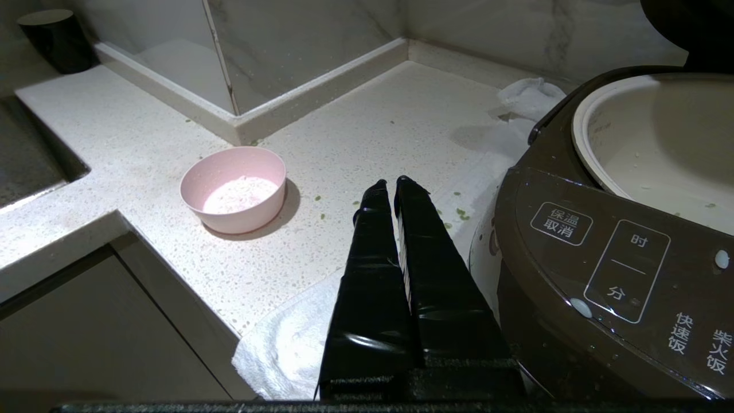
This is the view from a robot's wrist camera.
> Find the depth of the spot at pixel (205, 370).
It's about 0.756 metres away.
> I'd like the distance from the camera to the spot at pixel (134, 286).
0.544 metres from the camera.
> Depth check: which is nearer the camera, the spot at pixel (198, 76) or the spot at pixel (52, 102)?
Pretty sure it's the spot at pixel (198, 76).
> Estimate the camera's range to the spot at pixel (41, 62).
It's about 0.777 metres away.
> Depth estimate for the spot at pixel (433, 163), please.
It's about 0.509 metres away.
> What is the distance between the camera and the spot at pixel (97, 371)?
Looks like 0.562 metres.
